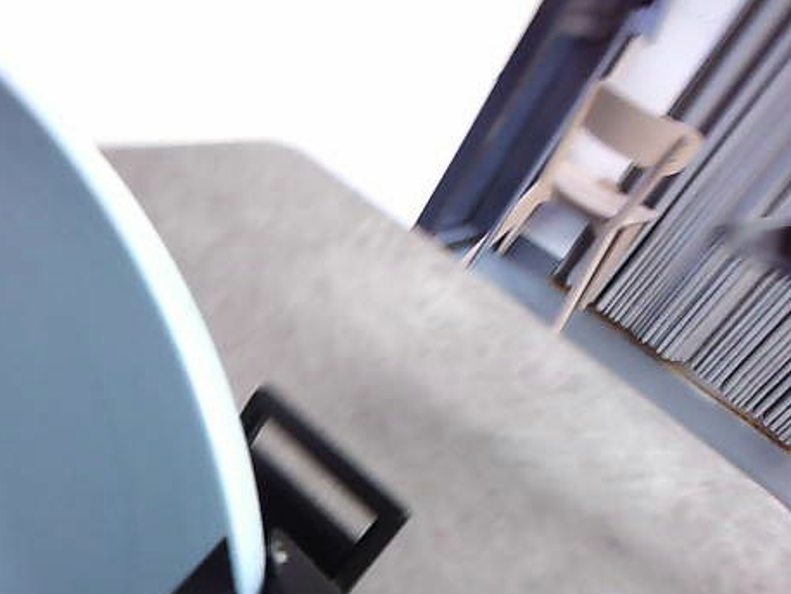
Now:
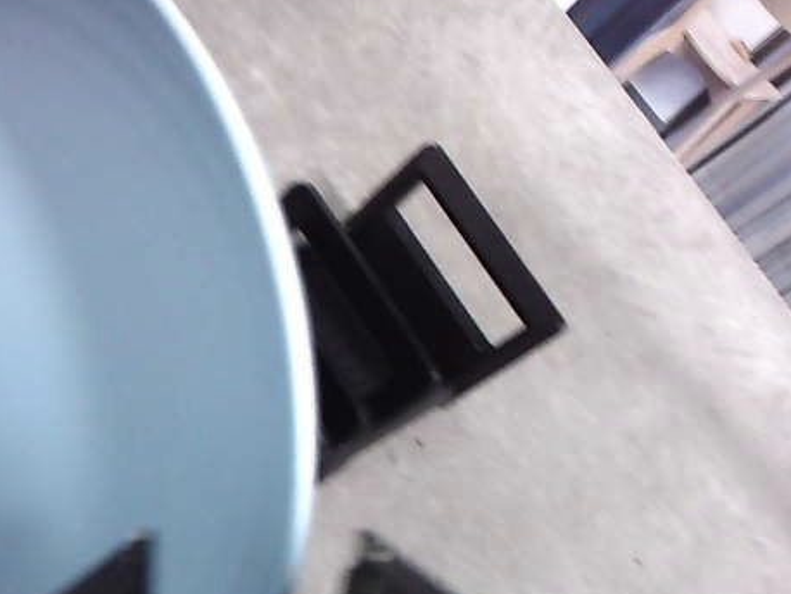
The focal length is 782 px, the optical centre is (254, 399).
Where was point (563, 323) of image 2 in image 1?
[406, 511]
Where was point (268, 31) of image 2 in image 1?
hidden
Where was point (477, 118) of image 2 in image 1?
[334, 333]
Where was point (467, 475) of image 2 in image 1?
out of view
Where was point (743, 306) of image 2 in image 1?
[626, 431]
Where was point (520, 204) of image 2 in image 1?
[386, 397]
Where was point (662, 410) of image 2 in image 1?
[558, 551]
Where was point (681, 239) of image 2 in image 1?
[550, 386]
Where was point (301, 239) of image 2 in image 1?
hidden
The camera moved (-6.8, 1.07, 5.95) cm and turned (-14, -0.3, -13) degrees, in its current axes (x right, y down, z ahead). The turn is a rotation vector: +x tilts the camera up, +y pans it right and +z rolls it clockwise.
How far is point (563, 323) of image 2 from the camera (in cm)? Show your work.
Same point in image 1: (406, 511)
Lens distortion: small
With the camera's turn undone = (406, 511) rotated by (14, 0.3, 13) degrees = (401, 352)
Parallax in x = 401 - 563 = -162 px
Pixels from centre = 401 - 254 = 147 px
Depth = (focal length * move right - pixels from centre * move ahead) / parallax = (782 * (-6.8) - 147 * 5.95) / (-162) = (-5317.6 - 874.65) / (-162) = -6192.25 / (-162) = 38.2 cm
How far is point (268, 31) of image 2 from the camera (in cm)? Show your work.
Same point in image 1: hidden, so can't triangulate
Depth ≈ 51.6 cm
